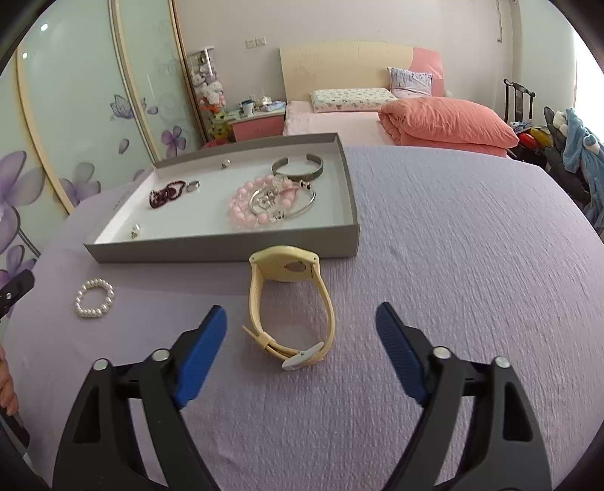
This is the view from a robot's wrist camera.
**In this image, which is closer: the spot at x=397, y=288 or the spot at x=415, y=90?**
The spot at x=397, y=288

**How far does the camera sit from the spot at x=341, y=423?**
10.3 cm

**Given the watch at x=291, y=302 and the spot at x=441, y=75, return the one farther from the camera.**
The spot at x=441, y=75

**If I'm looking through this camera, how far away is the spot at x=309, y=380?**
12.4 cm

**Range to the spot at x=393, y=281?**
16.7 cm

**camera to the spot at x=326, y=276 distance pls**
17.8 cm

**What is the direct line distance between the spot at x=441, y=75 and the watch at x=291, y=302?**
243.6 cm

